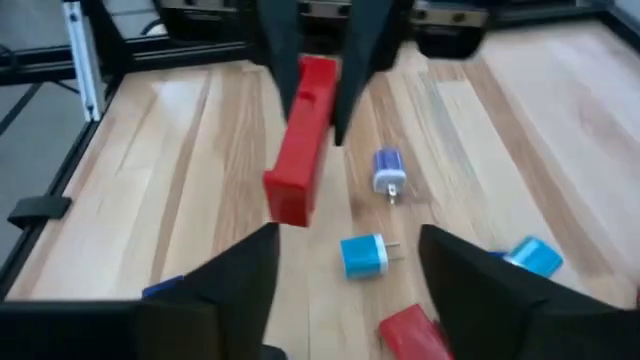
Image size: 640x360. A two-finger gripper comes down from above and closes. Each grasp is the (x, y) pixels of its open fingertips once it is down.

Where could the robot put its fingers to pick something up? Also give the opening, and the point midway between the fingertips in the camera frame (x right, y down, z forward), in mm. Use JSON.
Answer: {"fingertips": [[362, 180], [412, 179]], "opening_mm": 50, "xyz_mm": [67, -2, 329]}

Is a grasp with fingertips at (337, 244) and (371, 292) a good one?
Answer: Yes

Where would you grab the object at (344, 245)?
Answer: [[330, 267], [396, 257]]

